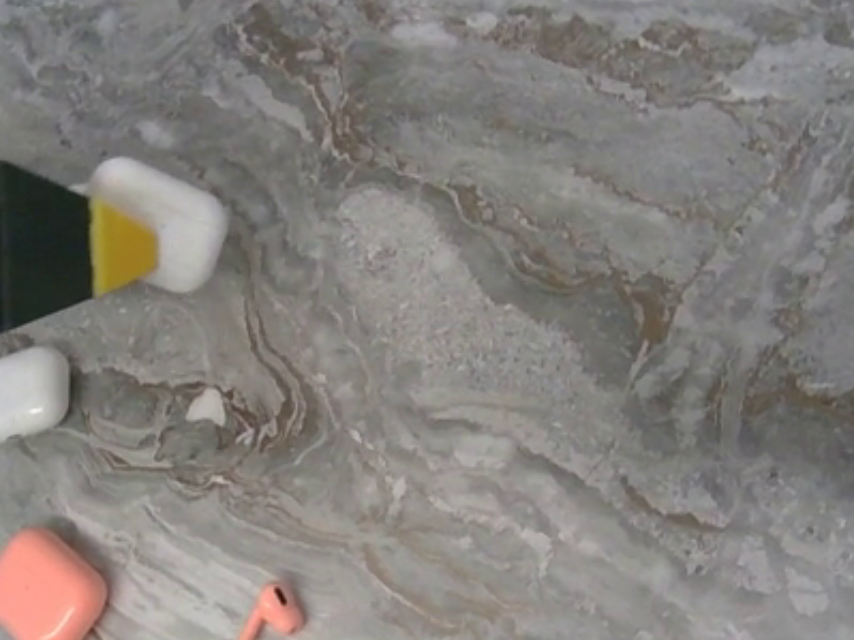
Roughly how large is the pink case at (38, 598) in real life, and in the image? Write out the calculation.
True size ≈ 4.5 cm
Endpoints: (6, 631), (80, 557)
Size in the image = √((80 − 6)² + (631 − 557)²) = 105 px
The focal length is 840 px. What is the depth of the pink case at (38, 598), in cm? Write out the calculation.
Distance = focal length × true size / size in the image = 840 × 4.5 / 105 = 36.0 cm
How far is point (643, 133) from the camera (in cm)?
36.2
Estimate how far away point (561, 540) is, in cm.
31.4
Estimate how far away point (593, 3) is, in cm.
39.5
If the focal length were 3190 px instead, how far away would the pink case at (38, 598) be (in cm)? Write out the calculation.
Distance = focal length × true size / size in the image = 3190 × 4.5 / 105 = 136.7 cm
